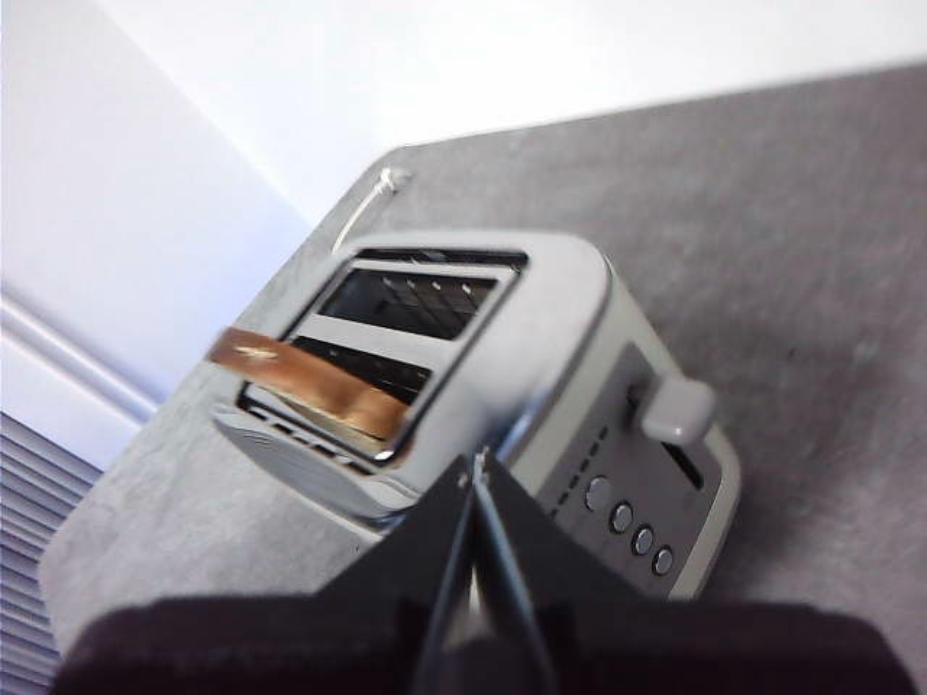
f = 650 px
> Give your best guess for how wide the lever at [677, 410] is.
Probably around 0.025 metres.
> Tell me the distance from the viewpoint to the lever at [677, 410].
Roughly 0.248 metres from the viewpoint.
